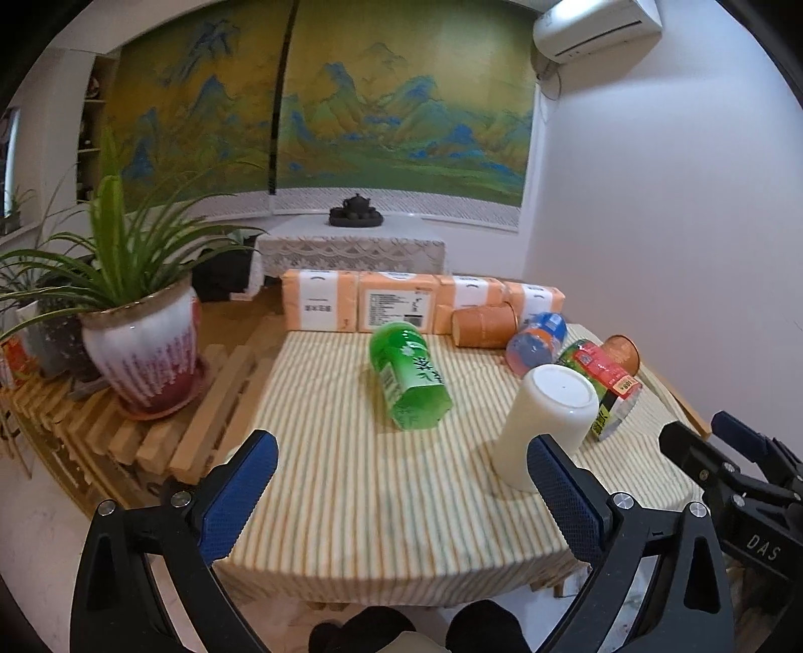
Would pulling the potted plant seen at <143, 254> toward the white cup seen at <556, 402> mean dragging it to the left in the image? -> no
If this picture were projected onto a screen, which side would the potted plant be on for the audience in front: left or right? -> left
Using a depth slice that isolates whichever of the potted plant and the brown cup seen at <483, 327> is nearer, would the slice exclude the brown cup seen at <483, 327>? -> yes
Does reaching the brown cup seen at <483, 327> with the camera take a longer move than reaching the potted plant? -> yes
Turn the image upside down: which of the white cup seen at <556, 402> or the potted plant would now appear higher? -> the white cup
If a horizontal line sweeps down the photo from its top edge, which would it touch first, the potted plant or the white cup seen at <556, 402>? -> the potted plant
